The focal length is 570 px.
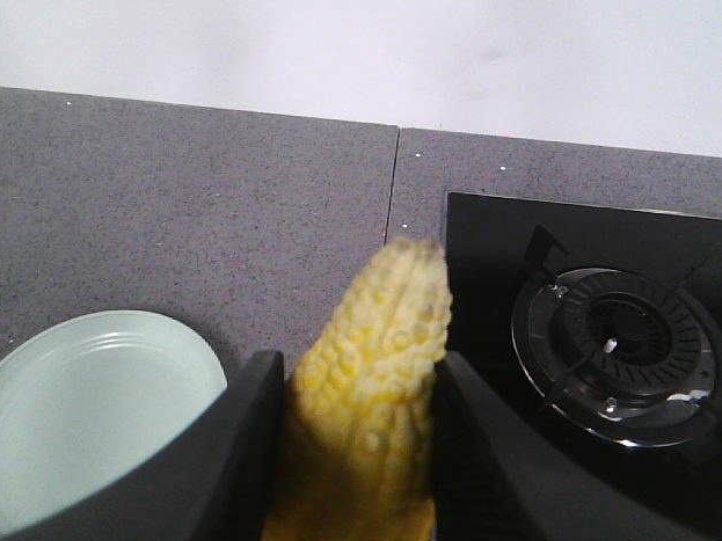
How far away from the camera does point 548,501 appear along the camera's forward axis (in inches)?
2.70

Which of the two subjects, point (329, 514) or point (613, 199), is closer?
point (329, 514)

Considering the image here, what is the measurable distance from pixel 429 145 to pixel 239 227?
9.55 inches

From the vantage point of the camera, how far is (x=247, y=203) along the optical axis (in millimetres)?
601

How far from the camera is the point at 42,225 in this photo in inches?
22.63

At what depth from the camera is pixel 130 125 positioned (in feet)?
2.198

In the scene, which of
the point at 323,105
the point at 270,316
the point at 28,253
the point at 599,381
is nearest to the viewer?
the point at 599,381

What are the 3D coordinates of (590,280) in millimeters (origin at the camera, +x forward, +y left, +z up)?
(502, -199, -9)

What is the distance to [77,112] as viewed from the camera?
2.232 feet

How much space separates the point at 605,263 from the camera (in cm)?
54.6

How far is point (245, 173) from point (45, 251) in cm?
21.1

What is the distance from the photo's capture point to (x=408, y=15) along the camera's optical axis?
0.568m

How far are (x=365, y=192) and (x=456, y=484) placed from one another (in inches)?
20.83

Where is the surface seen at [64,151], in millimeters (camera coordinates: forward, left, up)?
(640, 332, 134)

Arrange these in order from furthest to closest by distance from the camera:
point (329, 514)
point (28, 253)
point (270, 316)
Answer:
point (28, 253) > point (270, 316) > point (329, 514)

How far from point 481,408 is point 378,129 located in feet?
2.022

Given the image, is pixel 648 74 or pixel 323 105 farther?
pixel 323 105

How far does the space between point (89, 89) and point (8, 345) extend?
351 millimetres

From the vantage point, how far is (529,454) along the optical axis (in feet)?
0.263

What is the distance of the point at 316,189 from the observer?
2.023 ft

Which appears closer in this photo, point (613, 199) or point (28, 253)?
point (28, 253)

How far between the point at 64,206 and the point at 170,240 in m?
0.124

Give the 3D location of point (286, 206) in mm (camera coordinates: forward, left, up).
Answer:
(600, 78, 67)
